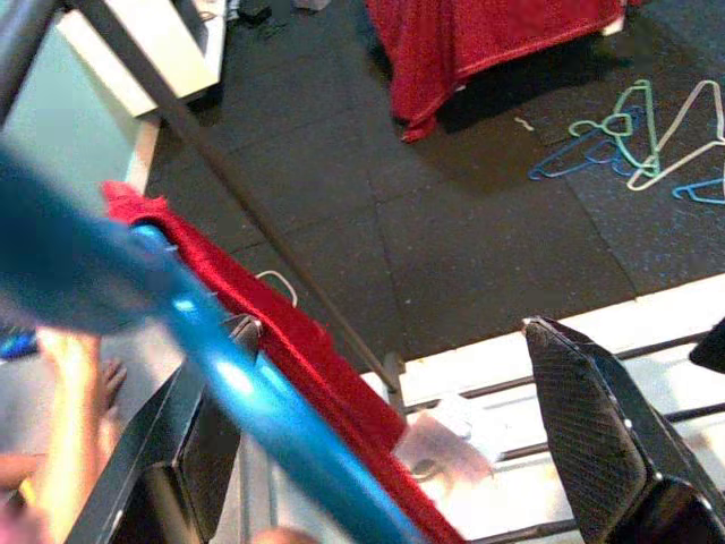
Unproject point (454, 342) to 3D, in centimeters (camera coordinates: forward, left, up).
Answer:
(97.6, -18.3, -15.0)

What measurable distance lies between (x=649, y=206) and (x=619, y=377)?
1.100m

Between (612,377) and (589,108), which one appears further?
(589,108)

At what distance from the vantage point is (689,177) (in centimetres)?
101.1

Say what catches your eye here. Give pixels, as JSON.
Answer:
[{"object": "blue hanger", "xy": [266, 421]}]

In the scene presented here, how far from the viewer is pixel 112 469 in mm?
68

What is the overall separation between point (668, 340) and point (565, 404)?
850 mm

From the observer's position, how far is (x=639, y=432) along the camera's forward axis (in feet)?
0.233

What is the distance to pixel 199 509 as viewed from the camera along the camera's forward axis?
0.073 m

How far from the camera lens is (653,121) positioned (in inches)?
43.95

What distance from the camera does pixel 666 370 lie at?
0.830 metres

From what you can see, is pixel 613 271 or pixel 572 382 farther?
pixel 613 271

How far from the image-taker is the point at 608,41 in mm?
1324

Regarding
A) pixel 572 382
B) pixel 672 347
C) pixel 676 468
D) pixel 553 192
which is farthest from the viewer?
pixel 553 192

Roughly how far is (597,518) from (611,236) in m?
1.046

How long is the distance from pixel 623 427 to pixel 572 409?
0.046 feet

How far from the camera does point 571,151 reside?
1.147 metres

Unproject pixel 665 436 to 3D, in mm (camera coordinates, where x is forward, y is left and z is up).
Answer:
(69, -45, -25)
